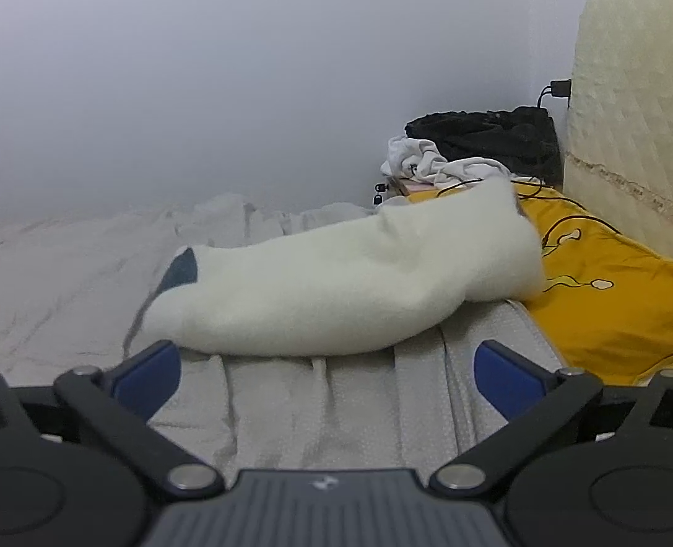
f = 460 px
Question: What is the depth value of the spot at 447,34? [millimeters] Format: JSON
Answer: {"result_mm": 1128}

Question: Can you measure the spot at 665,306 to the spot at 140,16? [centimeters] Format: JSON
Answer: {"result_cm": 143.1}

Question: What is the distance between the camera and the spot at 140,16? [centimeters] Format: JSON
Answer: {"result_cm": 112.0}

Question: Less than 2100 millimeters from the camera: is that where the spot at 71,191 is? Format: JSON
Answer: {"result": true}

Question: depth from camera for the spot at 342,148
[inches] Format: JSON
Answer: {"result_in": 50.3}

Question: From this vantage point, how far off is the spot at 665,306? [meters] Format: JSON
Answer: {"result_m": 0.391}

